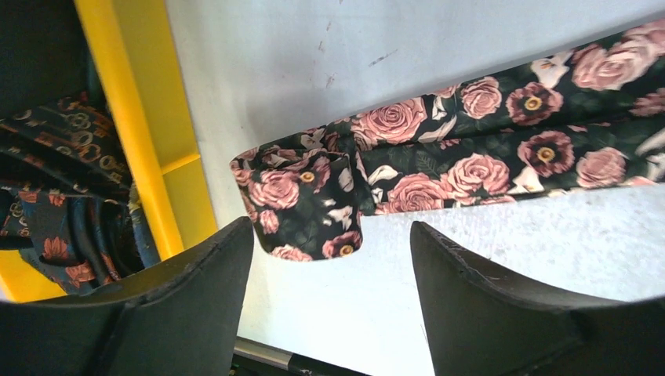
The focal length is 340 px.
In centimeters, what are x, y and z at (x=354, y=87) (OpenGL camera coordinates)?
(1.1, 5.9, -19.7)

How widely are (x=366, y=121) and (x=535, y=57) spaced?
89mm

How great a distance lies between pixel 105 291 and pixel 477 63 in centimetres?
17.9

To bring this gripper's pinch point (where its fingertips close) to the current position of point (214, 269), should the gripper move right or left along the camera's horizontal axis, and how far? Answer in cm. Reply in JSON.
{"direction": "left", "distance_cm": 3.4}

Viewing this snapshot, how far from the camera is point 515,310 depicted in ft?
0.206

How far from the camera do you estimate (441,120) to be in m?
0.183

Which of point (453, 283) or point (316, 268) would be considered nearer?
point (453, 283)

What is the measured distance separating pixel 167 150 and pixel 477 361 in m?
0.210

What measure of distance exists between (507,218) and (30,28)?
10.85 inches

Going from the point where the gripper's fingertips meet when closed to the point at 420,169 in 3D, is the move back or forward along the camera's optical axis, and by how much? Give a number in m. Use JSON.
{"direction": "forward", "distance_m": 0.043}

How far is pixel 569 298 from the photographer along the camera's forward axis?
0.064m

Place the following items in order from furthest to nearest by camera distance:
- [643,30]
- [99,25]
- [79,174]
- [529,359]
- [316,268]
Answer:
[316,268] > [79,174] > [99,25] > [643,30] > [529,359]

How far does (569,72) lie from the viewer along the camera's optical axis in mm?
154

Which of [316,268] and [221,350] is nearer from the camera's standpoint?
[221,350]

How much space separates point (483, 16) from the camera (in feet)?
0.530

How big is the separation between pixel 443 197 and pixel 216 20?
0.574ft

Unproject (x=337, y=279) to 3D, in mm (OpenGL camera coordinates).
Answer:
(2, -70, -262)

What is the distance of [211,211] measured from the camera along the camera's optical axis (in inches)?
10.72

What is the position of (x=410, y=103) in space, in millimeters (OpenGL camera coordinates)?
(41, 47, -184)

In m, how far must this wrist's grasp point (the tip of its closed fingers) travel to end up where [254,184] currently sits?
0.059

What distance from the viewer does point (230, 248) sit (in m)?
0.117

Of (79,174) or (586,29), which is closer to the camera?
(586,29)

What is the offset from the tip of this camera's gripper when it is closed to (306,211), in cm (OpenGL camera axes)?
(-1.3, 0.5, -3.0)

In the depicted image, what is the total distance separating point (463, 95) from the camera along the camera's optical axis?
17.4 centimetres

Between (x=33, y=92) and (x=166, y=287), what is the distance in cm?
18.0

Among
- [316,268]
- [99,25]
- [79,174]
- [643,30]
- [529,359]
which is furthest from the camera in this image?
[316,268]

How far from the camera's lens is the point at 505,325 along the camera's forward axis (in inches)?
2.62
